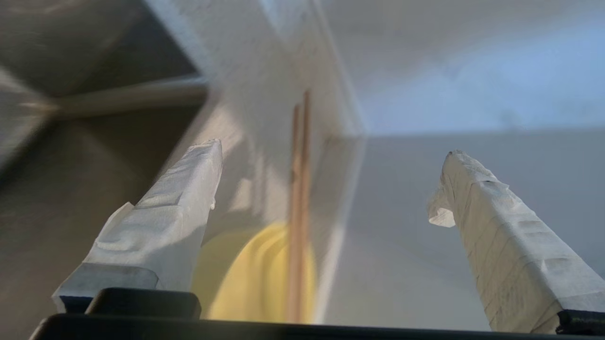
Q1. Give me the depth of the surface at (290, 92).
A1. Estimated at 33.4 centimetres.

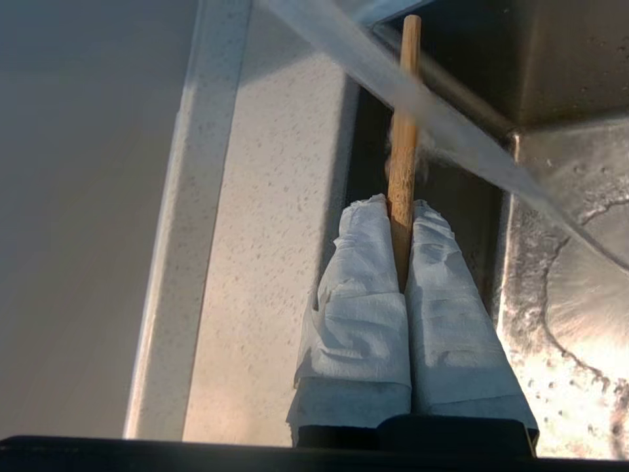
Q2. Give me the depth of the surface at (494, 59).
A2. Estimated at 31.0 centimetres.

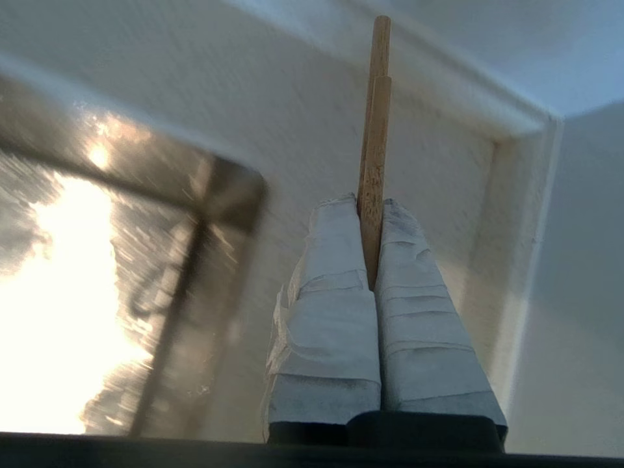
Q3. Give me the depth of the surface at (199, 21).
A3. Estimated at 27.1 centimetres.

